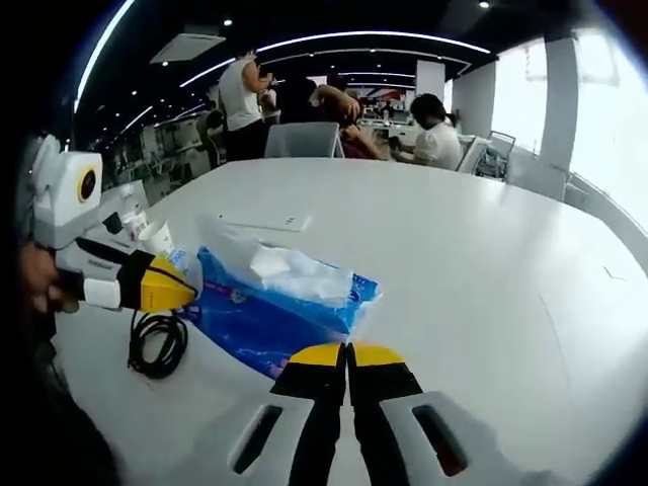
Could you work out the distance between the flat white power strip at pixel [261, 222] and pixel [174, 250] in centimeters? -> About 20.6 centimetres
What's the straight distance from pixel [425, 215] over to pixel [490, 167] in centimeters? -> About 205.2 centimetres
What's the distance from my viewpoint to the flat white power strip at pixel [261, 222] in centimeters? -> About 45.2 centimetres
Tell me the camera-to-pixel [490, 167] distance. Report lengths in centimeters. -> About 176.7 centimetres
